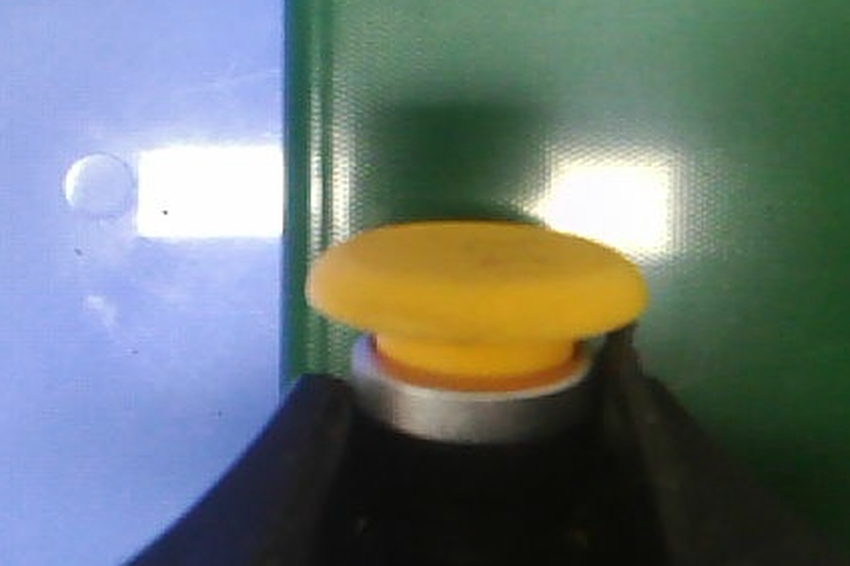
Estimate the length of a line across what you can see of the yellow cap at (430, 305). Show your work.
Physical size ≈ 4.0 cm
Edge pixels: (311, 305), (644, 305)
Size in the image = 644 - 311 = 333 px
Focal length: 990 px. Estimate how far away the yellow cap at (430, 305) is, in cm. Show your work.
Distance from the camera = focal length × physical size / size in the image = 990 × 4.0 / 333 = 11.9 cm
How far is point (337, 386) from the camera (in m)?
0.122
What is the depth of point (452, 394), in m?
0.110
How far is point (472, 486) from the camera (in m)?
0.113
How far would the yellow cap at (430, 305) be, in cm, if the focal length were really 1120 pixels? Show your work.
Distance from the camera = focal length × physical size / size in the image = 1120 × 4.0 / 333 = 13.5 cm
